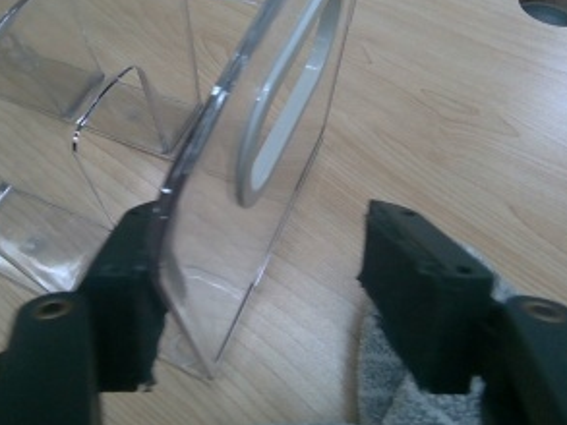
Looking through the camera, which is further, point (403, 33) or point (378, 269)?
point (403, 33)

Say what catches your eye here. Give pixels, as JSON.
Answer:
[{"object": "grey cloth", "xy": [403, 402]}]

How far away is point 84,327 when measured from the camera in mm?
58

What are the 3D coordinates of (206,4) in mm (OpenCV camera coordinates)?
(-60, -160, 316)

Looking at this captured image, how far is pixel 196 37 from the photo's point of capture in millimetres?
298

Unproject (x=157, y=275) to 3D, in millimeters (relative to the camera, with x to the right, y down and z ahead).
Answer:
(-23, 11, 74)

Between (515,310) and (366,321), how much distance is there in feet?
0.391

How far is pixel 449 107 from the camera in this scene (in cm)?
27.4

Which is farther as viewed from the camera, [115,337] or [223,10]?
[223,10]

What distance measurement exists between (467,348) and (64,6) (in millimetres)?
361

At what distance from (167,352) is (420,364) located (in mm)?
142

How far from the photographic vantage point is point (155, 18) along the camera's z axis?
1.007 ft

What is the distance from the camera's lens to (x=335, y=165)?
24.9 cm

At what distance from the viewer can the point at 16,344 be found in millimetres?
54

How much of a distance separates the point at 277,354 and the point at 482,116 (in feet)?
0.626

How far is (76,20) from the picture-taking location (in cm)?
30.3

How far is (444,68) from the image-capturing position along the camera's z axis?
291 millimetres

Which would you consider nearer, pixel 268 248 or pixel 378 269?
pixel 378 269
